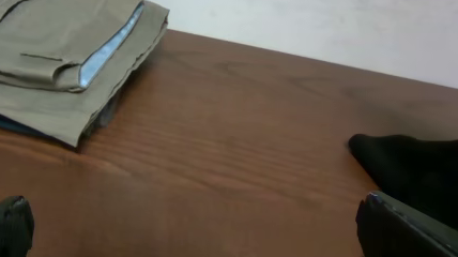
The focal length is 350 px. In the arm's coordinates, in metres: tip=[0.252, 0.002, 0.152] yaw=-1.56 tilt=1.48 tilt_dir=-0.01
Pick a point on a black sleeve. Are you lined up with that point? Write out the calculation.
Black sleeve: at (451, 176)
Spot straight below the gripper: below the picture
Gap right in the picture ≈ 0.339 m
Gap up in the picture ≈ 0.228 m
Picture right, in the arm's axes = (cos(yaw), sin(yaw)) = (cos(-1.56), sin(-1.56)) = (0.011, -1.000)
Picture up, in the arm's axes = (-sin(yaw), cos(yaw)) = (1.000, 0.011)
Move = gap right · picture right + gap up · picture up = 0.339 · (0.011, -1.000) + 0.228 · (1.000, 0.011) = (0.232, -0.336) m
Goal = tip + move = (0.252, 0.002) + (0.232, -0.336) = (0.484, -0.334) m
Distance to move = √(0.232² + (-0.336)²) = 0.408 m
Lined up (within 0.02 m)? 0.408 ≥ 0.02, so no
